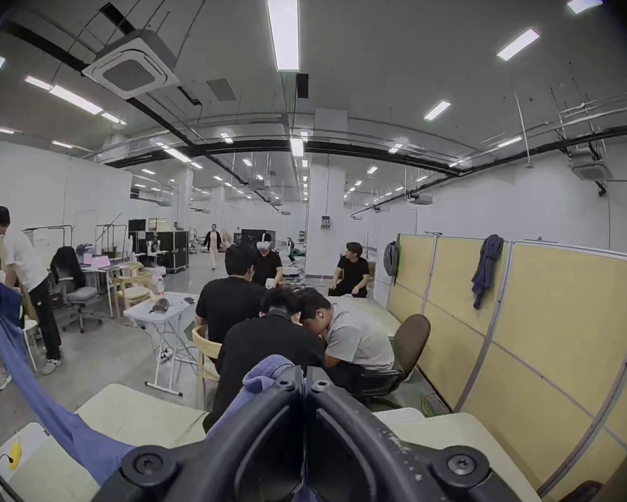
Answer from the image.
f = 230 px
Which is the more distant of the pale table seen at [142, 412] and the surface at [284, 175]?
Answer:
surface at [284, 175]
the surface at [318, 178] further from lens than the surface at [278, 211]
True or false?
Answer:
False
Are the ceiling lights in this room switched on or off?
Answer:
The ceiling lights are switched on.
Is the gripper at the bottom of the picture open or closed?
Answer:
It looks closed.
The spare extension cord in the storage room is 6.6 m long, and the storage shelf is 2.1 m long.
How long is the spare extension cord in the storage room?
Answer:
The spare extension cord is 6.6 m long.
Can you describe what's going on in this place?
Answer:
This is a large, white-walled indoor workspace with exposed ducts and pipes overhead. Several people, many in dark tops, are gathered around the middle of the room, while others stand or walk further off. There are tables and chairs around, yellowish partition panels on the right, and a black gripper in the foreground.
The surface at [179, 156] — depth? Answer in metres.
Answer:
5.15
